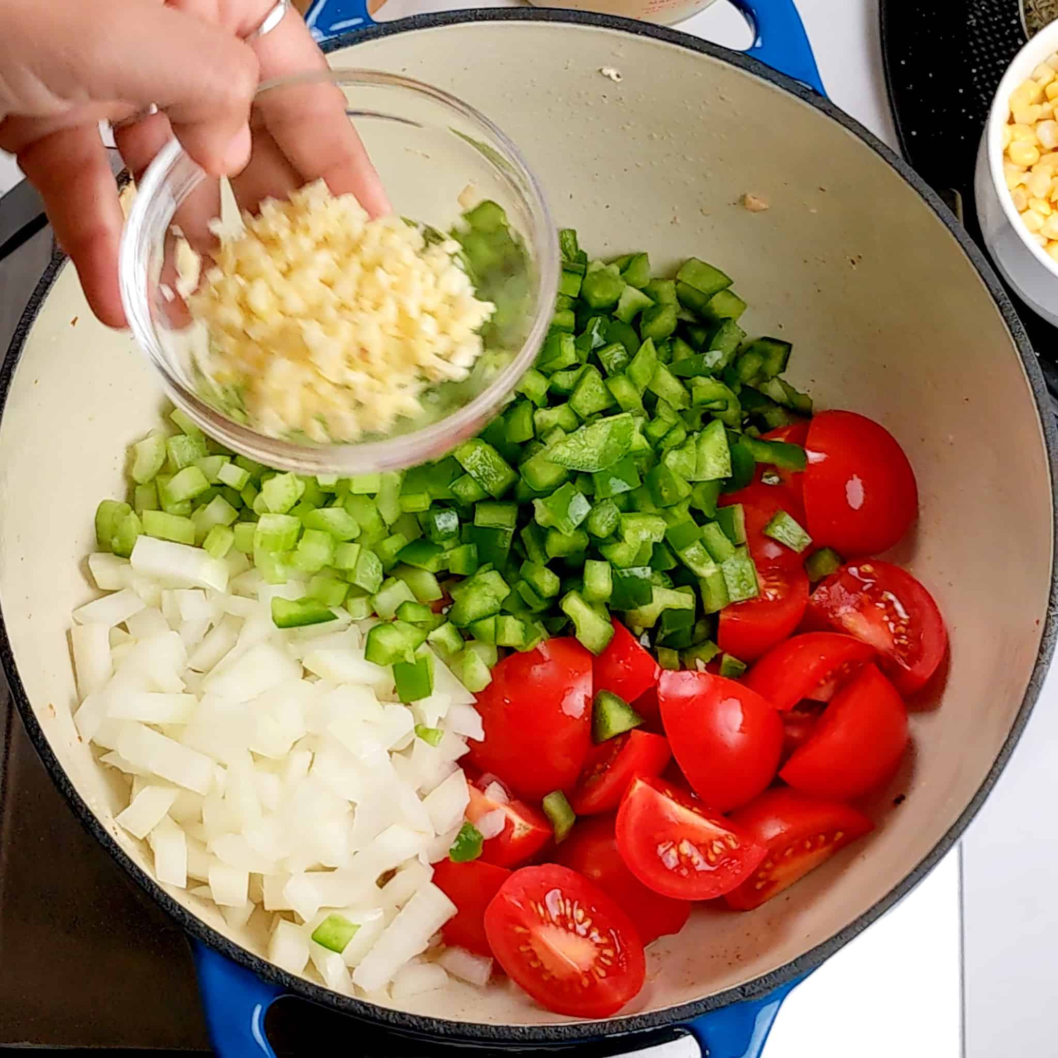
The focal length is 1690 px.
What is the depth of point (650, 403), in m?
0.469
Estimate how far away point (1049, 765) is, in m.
0.471
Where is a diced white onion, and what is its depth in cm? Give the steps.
Position in the image: (404, 937)
Edges: (360, 986), (444, 893)
Apparent size = √((444 − 360)² + (986 − 893)²) = 125 px
Real size ≈ 3.2 cm
Depth = focal length × real size / apparent size = 1690 × 3.2 / 125 = 43.3 cm
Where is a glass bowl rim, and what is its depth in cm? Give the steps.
Position in the image: (346, 452)
Edges: (127, 315), (556, 287)
Apparent size = √((556 − 127)² + (315 − 287)²) = 430 px
Real size ≈ 10.2 cm
Depth = focal length × real size / apparent size = 1690 × 10.2 / 430 = 40.1 cm
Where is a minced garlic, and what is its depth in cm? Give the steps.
Position in the image: (333, 319)
Edges: (193, 314), (488, 319)
Apparent size = √((488 − 193)² + (319 − 314)²) = 295 px
Real size ≈ 6.7 cm
Depth = focal length × real size / apparent size = 1690 × 6.7 / 295 = 38.4 cm
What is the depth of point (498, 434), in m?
0.454
